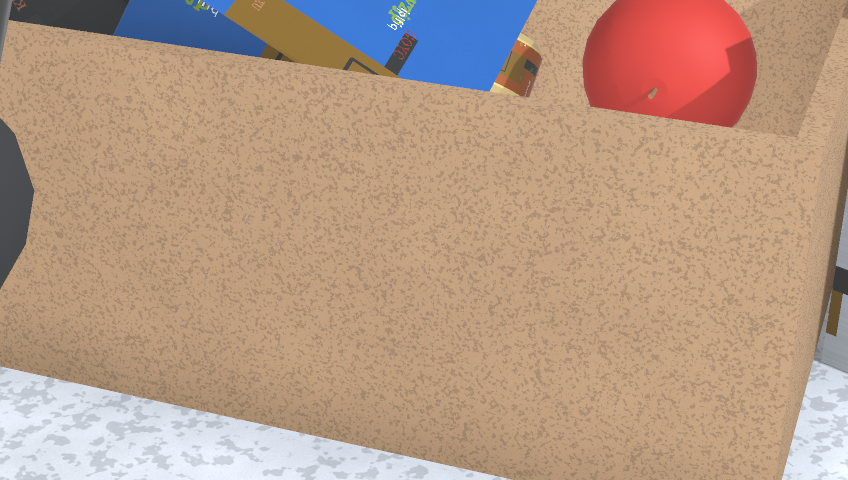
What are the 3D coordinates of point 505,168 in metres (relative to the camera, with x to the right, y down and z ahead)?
(0.031, -0.027, 0.616)

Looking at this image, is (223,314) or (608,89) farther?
(608,89)

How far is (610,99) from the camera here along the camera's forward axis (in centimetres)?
76.4

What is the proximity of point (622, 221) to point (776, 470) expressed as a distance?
12.0cm

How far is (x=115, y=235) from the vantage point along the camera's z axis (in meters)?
0.695

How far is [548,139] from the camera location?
1.985ft

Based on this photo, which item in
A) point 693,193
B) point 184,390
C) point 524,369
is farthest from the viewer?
point 184,390

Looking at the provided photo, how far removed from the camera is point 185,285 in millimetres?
694

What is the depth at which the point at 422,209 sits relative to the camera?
637 mm

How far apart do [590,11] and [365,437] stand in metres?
0.308

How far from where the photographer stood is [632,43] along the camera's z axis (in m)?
0.751

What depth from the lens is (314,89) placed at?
0.630m

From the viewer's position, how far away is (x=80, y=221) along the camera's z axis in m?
0.698

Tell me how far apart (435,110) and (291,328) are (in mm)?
127

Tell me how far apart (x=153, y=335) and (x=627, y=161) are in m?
0.238

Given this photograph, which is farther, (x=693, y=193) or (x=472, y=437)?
(x=472, y=437)

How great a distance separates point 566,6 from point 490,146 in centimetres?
29.6

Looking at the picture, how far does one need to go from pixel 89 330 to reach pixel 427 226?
0.591ft

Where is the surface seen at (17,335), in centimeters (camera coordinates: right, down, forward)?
(-18.8, 4.4, 74.0)

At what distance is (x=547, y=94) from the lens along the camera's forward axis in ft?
3.010

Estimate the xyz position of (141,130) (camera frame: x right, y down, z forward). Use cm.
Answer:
(-11.7, -4.5, 66.6)

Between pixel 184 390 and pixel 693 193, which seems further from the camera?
pixel 184 390

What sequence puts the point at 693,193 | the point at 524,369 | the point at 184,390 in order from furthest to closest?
the point at 184,390 > the point at 524,369 > the point at 693,193
